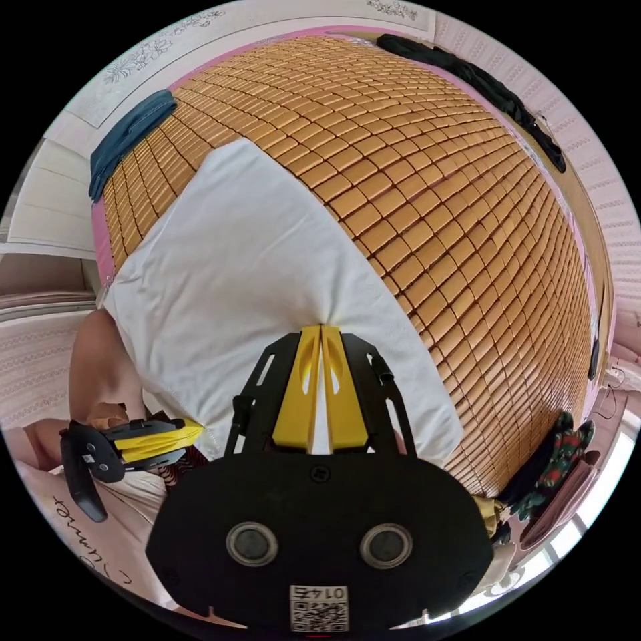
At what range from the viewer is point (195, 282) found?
0.531 feet

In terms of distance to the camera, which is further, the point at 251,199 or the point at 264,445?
the point at 251,199

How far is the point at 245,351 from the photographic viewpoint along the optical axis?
170 mm

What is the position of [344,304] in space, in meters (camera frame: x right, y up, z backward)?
(0.019, 0.019, -0.162)

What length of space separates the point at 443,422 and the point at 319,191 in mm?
287

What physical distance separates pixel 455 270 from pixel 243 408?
0.217m

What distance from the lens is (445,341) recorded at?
0.170 meters

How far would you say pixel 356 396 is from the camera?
0.244ft

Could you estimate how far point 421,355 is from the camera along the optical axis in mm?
168

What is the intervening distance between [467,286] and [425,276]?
57 millimetres

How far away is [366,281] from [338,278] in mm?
26

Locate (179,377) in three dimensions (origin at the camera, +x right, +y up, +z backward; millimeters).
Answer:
(-167, -60, -176)

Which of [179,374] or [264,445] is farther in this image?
[179,374]

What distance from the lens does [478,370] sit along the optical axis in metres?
0.175

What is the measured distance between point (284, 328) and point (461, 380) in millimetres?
208

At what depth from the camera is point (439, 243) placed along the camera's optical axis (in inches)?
6.25

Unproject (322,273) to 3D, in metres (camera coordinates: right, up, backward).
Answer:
(0.000, 0.046, -0.159)

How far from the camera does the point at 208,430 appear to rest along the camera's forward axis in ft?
0.605

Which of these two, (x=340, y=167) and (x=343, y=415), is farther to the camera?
(x=340, y=167)

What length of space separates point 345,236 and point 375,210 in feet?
0.146

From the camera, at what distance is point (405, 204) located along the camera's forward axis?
155 millimetres
